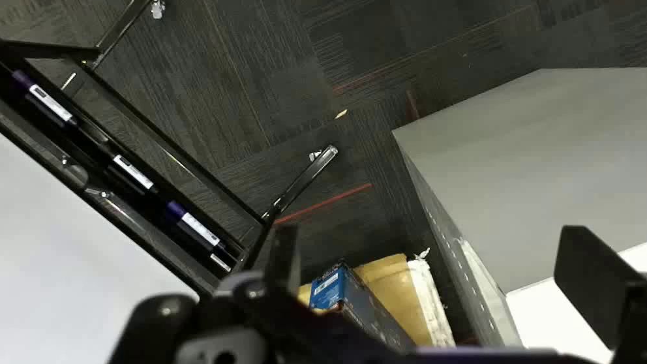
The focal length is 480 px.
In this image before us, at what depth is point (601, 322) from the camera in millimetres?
129

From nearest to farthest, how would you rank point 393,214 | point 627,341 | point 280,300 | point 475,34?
point 627,341, point 280,300, point 475,34, point 393,214

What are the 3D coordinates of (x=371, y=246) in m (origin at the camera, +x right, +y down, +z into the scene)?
(0.143, 0.193, 1.415)

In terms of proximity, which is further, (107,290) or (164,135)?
(164,135)

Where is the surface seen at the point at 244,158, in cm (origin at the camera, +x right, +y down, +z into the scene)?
(-22.6, -6.8, 138.5)

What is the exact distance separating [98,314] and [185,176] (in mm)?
829

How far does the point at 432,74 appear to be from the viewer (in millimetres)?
1306

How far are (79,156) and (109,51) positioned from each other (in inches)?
24.39

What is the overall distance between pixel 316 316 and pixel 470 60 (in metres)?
1.309

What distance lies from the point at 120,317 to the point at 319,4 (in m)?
0.960

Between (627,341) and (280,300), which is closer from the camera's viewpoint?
(627,341)

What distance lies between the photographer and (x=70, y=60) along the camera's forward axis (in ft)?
3.863

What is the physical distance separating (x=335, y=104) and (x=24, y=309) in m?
0.958

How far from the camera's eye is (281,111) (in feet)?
4.434

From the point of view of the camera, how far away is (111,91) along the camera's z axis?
1281 millimetres

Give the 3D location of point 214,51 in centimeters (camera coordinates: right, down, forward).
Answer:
(-29.6, -35.8, 132.3)

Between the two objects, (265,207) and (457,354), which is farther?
(265,207)

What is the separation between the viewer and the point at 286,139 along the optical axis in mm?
1367

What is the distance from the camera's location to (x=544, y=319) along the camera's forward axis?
0.376m

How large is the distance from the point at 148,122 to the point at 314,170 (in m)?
0.453

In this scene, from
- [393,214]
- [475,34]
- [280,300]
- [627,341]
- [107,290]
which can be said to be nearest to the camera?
[627,341]

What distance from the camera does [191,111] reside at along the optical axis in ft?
4.477

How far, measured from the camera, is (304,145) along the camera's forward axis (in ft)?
4.487
